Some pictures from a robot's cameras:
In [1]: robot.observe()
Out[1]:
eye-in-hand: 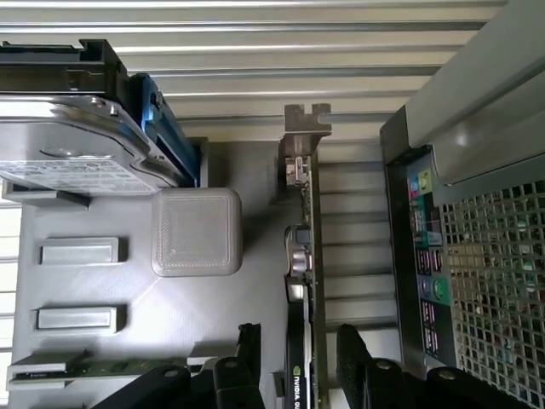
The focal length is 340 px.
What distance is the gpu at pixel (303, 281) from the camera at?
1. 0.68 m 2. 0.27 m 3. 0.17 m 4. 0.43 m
3
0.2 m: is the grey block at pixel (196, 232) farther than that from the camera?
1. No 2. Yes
1
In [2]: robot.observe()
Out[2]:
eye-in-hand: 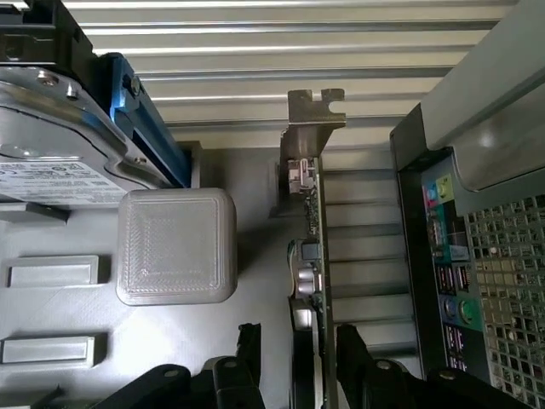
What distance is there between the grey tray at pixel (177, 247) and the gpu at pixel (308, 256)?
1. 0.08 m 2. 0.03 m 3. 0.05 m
1
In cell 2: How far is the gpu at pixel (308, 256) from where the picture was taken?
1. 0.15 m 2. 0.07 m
1
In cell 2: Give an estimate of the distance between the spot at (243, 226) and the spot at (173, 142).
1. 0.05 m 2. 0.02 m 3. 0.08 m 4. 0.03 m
3
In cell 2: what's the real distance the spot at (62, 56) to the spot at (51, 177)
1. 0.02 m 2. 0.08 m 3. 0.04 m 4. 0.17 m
2
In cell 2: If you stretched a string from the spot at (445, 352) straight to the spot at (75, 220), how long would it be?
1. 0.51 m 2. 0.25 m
2
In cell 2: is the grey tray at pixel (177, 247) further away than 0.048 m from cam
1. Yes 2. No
1
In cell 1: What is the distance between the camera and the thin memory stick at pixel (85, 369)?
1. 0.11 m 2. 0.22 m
2
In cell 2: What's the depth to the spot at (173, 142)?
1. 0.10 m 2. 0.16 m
2
